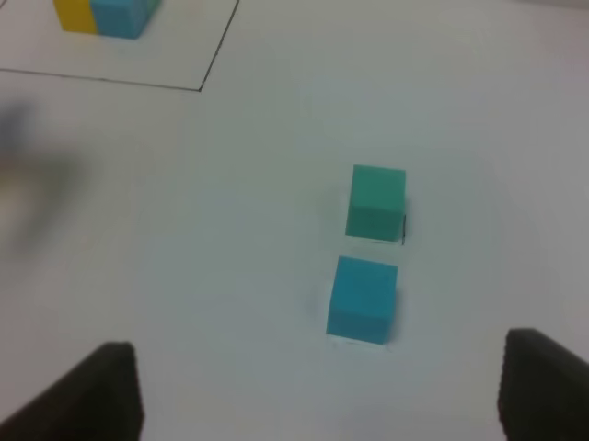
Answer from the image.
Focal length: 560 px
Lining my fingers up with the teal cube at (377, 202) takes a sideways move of 6.5 centimetres right.
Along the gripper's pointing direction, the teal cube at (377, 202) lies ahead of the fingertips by 28.1 centimetres.
